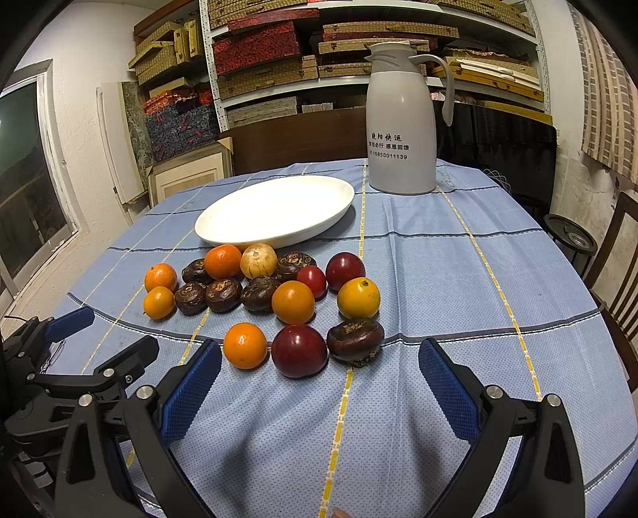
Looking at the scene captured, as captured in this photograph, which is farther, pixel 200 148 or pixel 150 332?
pixel 200 148

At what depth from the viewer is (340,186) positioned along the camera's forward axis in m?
0.40

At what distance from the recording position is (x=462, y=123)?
2.931 feet

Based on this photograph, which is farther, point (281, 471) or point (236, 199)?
point (236, 199)

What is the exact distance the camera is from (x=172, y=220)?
1.616 feet

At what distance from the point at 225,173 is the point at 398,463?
4.467 ft

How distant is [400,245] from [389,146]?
8.08 inches

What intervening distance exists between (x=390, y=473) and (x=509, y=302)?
19.3 centimetres

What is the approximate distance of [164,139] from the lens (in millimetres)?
1196

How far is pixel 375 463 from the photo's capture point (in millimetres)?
114

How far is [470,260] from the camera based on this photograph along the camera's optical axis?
0.25 m

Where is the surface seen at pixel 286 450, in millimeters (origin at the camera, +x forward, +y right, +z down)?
(127, -22, 116)

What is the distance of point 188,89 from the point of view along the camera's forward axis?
1.17m

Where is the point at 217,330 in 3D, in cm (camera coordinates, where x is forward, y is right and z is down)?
(22.0, -10.1, 5.8)

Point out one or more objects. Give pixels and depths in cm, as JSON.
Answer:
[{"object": "grey thermos jug", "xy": [400, 119], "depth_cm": 34.2}, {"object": "empty white plate", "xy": [275, 210], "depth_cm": 41.3}, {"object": "pale round fruit", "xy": [258, 261], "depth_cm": 25.3}]

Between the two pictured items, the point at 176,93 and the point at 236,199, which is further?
the point at 176,93

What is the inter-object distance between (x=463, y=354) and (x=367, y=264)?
0.476 feet

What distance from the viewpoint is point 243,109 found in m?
1.07
